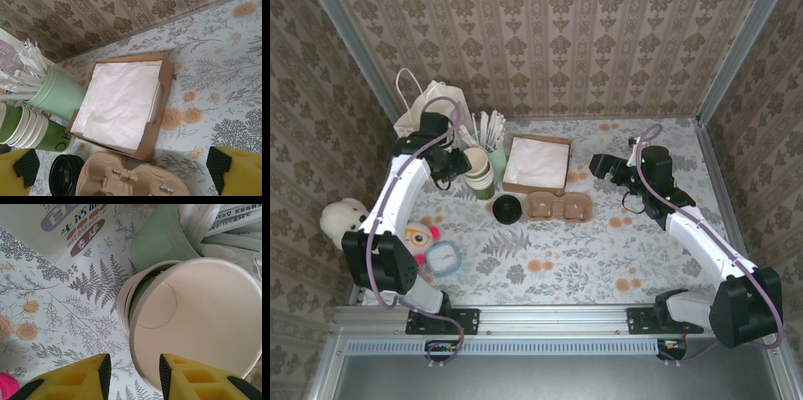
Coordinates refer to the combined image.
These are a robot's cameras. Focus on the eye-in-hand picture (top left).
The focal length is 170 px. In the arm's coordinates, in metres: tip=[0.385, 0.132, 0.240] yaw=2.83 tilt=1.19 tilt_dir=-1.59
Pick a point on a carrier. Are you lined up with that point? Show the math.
Carrier: pixel (129, 178)
Spot straight below the gripper: (216, 193)
Offset right in the picture ≈ -0.121 m
Offset up in the picture ≈ 0.028 m
Picture right, in the arm's axes = (cos(yaw), sin(yaw)) = (cos(2.83), sin(2.83)) = (-0.952, 0.307)
Picture up, in the arm's axes = (-sin(yaw), cos(yaw)) = (-0.307, -0.952)
Move = offset right × picture right + offset up × picture up = -0.121 × (-0.952, 0.307) + 0.028 × (-0.307, -0.952) = (0.107, -0.064) m
Goal = tip + move = (0.385, 0.132) + (0.107, -0.064) = (0.492, 0.068) m
Distance to move = √(0.107² + (-0.064)²) = 0.125 m
Lined up (within 0.02 m)? 0.125 ≥ 0.02, so no
